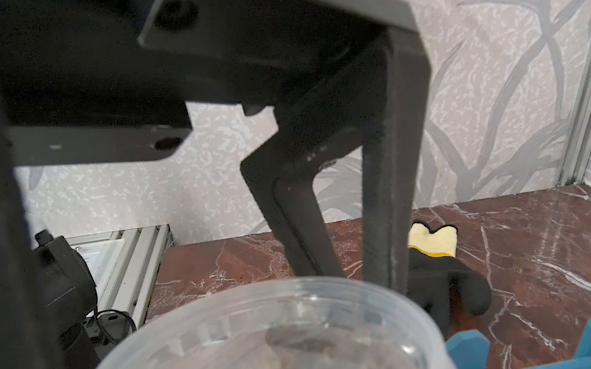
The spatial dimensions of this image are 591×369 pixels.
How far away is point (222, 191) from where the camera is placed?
0.650 metres

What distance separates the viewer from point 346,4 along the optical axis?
0.086 m

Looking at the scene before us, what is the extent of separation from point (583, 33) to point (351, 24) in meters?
0.721

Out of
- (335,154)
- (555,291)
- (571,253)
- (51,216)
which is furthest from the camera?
(51,216)

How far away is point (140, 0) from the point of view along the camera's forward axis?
71 millimetres

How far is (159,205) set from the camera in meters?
0.649

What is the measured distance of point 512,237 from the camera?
52.4cm

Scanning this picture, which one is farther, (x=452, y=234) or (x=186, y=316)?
(x=452, y=234)

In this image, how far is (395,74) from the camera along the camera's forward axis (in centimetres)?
9.4

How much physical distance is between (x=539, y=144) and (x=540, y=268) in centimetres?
30.7

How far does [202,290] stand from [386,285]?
1.408ft

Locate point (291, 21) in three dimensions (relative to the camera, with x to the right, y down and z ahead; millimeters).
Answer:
(-1, -30, 83)

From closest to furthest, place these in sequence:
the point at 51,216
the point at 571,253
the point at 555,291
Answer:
the point at 555,291
the point at 571,253
the point at 51,216

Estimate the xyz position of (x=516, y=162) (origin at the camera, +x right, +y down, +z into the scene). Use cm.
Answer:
(39.8, -3.3, 69.6)

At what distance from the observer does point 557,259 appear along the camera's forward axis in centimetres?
47.3

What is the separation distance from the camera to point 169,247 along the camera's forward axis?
62.0 cm

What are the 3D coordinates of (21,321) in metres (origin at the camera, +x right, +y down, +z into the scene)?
(-0.031, 0.015, 0.043)

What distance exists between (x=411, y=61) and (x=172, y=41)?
0.056m

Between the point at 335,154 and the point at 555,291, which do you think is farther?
the point at 555,291

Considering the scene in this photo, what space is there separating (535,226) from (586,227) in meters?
0.065

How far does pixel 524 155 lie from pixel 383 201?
0.715m

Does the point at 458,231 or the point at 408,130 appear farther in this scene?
the point at 458,231

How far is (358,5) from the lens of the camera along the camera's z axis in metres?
0.089
